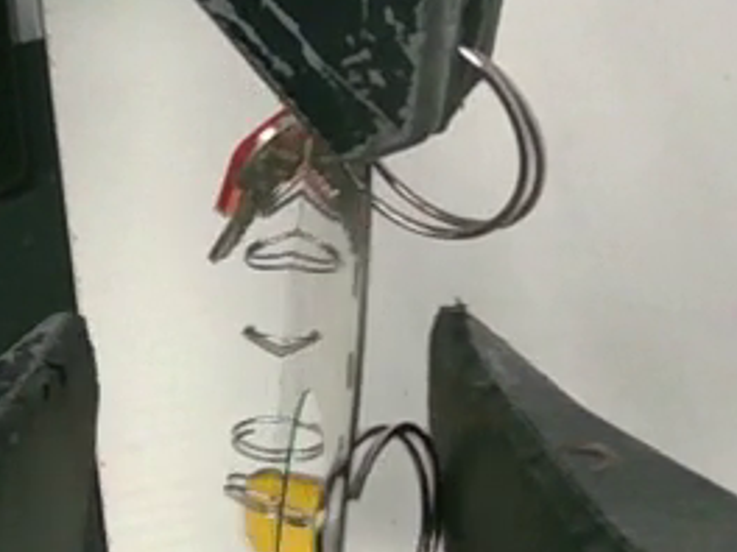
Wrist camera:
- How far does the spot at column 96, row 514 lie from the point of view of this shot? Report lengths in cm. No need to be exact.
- 39 cm
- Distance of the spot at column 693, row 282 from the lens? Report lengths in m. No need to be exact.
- 0.40 m
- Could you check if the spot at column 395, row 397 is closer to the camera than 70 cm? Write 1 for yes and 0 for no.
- 1
